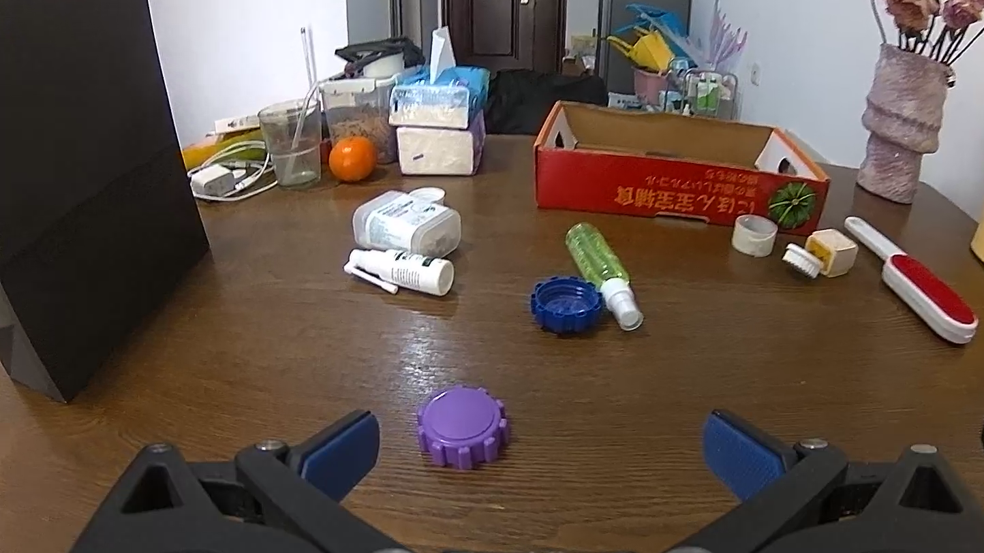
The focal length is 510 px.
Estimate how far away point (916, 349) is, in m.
0.36
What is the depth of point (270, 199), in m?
0.58
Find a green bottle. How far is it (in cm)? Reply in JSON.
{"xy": [600, 271], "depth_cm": 40.2}
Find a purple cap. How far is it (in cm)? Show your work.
Position in the image: (464, 428)
Endpoints: (417, 428), (508, 428)
Size in pixels = 508 − 417 = 91 px
Real size ≈ 5.2 cm
Distance from the camera = focal length × real size ÷ size in pixels = 510 × 5.2 ÷ 91 = 29.1 cm
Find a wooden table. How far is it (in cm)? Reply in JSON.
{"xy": [682, 380], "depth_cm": 33.5}
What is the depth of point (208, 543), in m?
0.05
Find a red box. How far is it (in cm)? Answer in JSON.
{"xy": [675, 176], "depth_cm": 50.9}
